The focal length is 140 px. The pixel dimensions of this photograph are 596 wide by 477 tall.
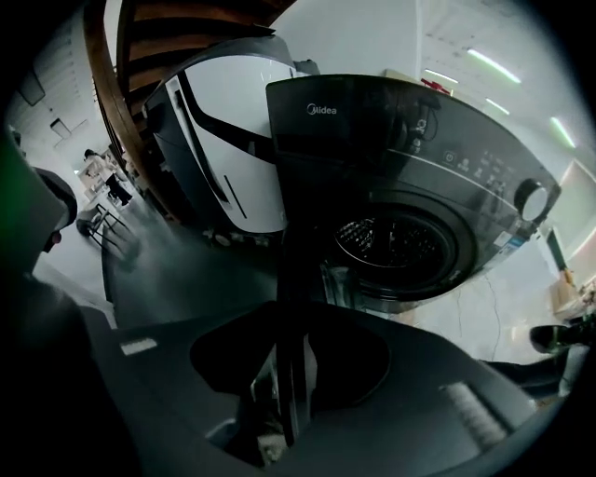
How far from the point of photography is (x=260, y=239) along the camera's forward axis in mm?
876

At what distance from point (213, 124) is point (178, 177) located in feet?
1.354

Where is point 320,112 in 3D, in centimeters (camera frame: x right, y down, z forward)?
(3.5, -18.0, 16.6)

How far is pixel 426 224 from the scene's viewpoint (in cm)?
20.5

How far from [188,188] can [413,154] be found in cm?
89.0

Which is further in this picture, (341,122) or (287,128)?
(287,128)

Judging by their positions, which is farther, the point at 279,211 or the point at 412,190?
the point at 279,211

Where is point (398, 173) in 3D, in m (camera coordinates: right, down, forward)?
(0.151, -0.092, 0.174)

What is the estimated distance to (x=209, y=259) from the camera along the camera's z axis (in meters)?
0.972

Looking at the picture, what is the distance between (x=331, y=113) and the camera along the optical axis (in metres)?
0.160

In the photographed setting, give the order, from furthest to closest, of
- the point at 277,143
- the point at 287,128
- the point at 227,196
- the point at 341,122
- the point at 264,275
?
the point at 264,275 → the point at 227,196 → the point at 277,143 → the point at 287,128 → the point at 341,122

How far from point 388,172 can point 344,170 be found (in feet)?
0.234

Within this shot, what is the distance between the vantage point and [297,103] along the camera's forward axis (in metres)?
0.170

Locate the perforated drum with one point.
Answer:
(396, 244)

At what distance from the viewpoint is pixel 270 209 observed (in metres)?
0.634

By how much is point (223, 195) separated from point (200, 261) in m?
0.695

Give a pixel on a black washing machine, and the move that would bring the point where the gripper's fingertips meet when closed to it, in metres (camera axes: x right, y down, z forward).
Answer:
(419, 159), offset (0.175, -0.156, 0.036)

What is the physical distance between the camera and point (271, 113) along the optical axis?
201 millimetres

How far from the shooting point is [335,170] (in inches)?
8.82

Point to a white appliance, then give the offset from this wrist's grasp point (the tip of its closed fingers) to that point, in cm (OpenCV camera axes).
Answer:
(218,140), offset (-26.4, -38.2, 28.9)
